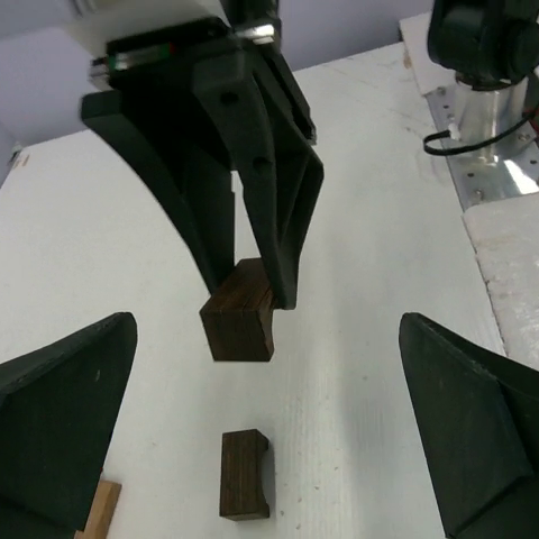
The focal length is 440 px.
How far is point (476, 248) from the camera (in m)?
0.415
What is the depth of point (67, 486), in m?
0.105
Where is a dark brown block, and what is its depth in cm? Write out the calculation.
Pixel: (243, 502)
Edges: (221, 475), (261, 475)
Size in the image = 261 − 221 = 40 px
Actual size ≈ 3.0 cm
Depth = focal length × actual size / size in the image = 440 × 3.0 / 40 = 33.0 cm
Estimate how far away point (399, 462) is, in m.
0.327
